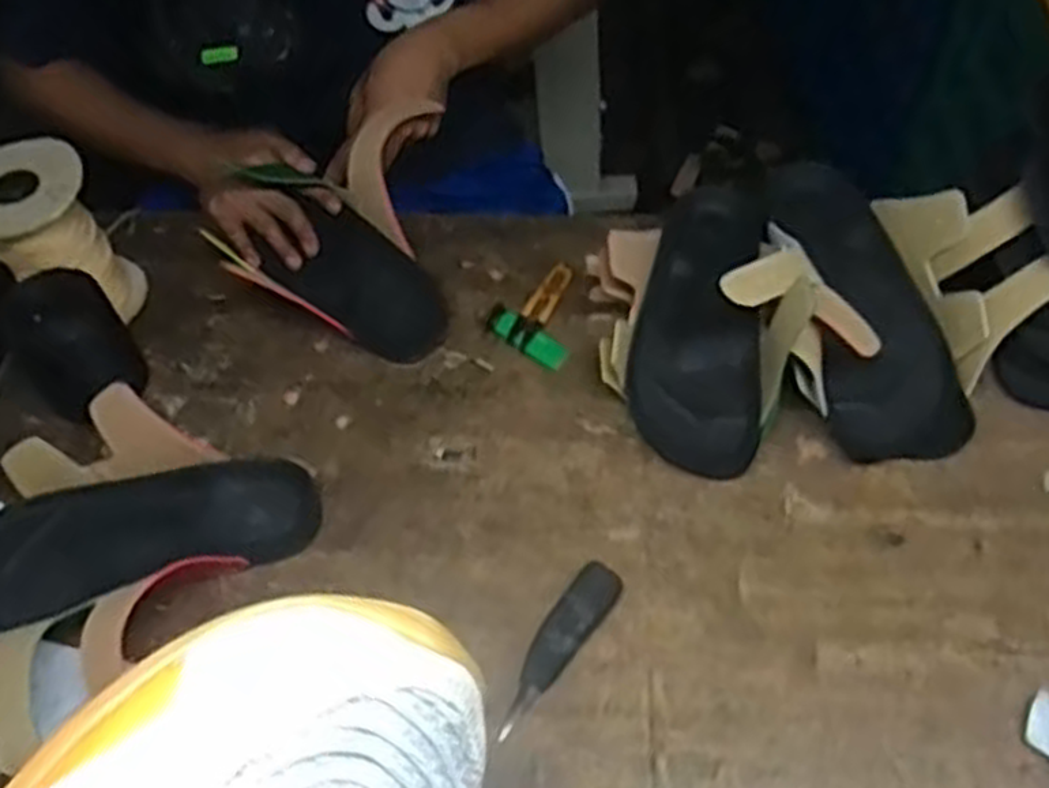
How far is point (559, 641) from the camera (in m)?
0.661
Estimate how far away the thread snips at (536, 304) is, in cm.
84.7
